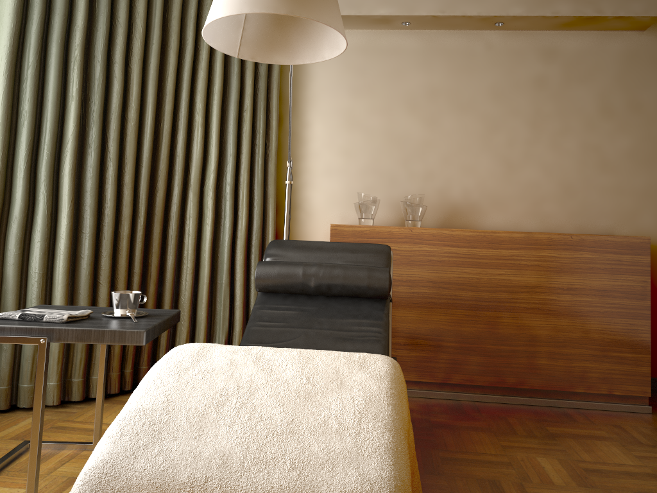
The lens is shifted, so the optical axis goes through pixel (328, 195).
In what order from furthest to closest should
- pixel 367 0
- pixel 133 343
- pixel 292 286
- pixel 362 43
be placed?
pixel 362 43
pixel 367 0
pixel 292 286
pixel 133 343

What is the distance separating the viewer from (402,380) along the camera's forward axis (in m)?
1.35

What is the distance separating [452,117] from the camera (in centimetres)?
354

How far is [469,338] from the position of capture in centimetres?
299

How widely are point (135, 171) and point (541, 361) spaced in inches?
90.8

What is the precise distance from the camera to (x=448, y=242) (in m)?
3.04

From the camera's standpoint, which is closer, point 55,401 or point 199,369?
point 199,369

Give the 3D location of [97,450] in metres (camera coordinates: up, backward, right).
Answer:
(-0.49, -1.09, -0.44)

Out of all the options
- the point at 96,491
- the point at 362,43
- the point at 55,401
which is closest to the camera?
the point at 96,491

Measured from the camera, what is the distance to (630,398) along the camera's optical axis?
2.91 metres

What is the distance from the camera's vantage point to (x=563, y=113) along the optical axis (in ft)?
11.4

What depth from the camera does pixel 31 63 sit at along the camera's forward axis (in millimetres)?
2552

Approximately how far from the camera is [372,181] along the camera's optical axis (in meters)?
3.55

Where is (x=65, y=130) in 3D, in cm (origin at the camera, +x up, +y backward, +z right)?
(30, -265, -123)

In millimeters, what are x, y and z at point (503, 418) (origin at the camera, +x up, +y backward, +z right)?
(-1057, -2684, 831)

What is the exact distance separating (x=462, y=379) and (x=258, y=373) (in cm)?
195

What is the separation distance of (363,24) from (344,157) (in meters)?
0.84

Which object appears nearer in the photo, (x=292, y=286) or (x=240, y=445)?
(x=240, y=445)

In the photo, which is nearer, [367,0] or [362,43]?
[367,0]

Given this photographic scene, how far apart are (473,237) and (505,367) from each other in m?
0.69

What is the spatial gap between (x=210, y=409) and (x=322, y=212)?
2.41 meters

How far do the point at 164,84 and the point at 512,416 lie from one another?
243 cm

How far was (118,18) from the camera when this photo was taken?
283cm
